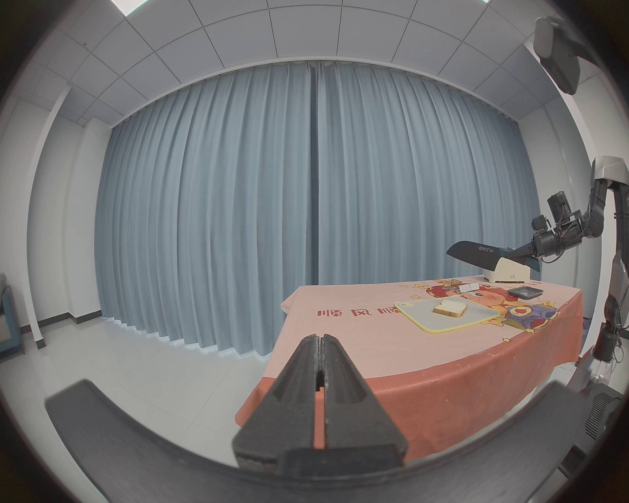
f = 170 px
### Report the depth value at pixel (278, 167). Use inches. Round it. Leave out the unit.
47

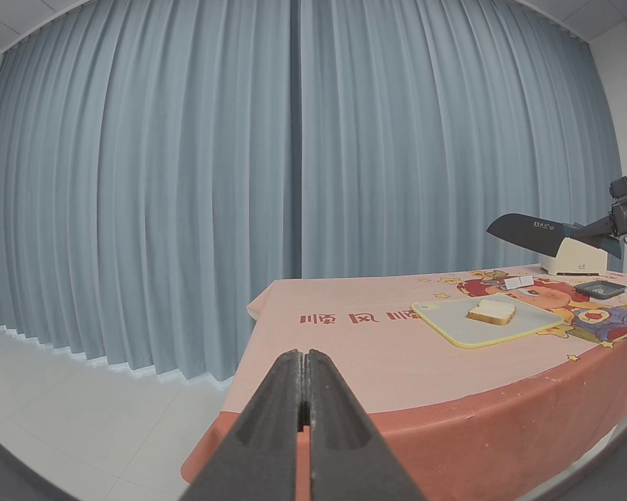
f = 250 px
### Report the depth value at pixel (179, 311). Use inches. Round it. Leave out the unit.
47

